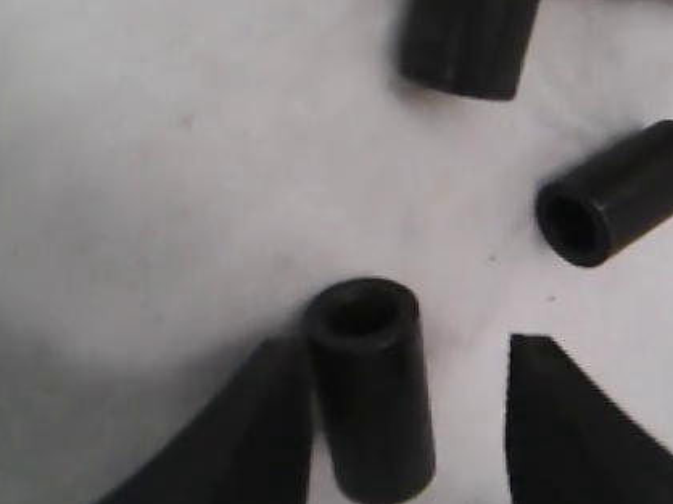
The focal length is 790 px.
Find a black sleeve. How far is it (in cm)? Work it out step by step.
Location: (369, 390)
Endpoints: (318, 401), (428, 383)
Size in the image = √((428 - 318)² + (401 - 383)²) = 111 px
True size ≈ 1.7 cm
Distance = focal length · true size / size in the image = 790 · 1.7 / 111 = 12.1 cm
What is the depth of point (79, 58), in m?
0.093
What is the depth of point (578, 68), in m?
0.150
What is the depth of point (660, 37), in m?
0.163
